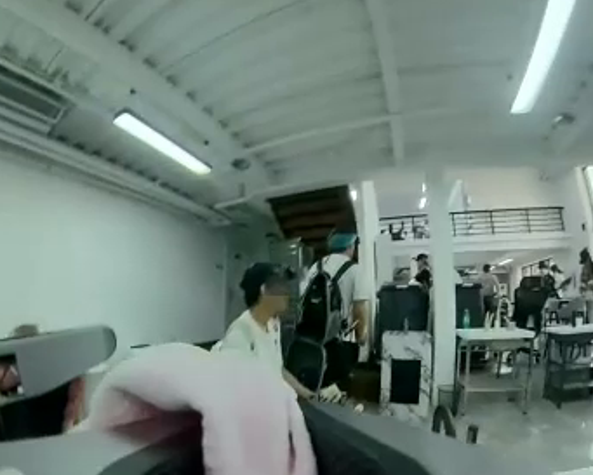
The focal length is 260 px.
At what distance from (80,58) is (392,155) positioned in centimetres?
307.4

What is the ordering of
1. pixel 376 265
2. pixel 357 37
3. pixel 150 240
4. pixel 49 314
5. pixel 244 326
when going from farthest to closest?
pixel 376 265
pixel 150 240
pixel 49 314
pixel 357 37
pixel 244 326

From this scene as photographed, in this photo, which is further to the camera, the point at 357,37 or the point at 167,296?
the point at 167,296

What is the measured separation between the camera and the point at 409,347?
6.770 feet

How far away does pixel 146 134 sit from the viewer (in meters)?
1.940

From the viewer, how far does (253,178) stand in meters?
3.431

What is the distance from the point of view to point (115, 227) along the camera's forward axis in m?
2.803

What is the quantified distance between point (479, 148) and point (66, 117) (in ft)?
14.108

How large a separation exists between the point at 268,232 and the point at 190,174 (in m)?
2.044

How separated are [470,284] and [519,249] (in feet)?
14.048

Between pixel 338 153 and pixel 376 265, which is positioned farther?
pixel 376 265

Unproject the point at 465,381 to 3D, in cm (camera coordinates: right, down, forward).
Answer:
(164.9, 132.8, 205.0)

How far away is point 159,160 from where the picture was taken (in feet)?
9.635

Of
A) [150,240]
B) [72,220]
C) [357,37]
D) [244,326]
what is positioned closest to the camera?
[244,326]

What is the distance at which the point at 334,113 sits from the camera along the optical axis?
2398mm

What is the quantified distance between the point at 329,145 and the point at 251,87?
1132mm

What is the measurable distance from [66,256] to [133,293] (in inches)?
36.88

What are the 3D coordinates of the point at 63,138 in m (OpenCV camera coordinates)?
(-2.534, -1.188, 2.213)

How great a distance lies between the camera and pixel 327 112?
2.371 meters

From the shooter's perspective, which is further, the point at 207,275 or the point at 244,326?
the point at 207,275

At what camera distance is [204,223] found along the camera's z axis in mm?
4340

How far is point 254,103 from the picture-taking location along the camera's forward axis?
2.237 metres

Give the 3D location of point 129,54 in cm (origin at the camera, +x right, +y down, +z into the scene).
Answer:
(-115.5, -135.4, 149.1)
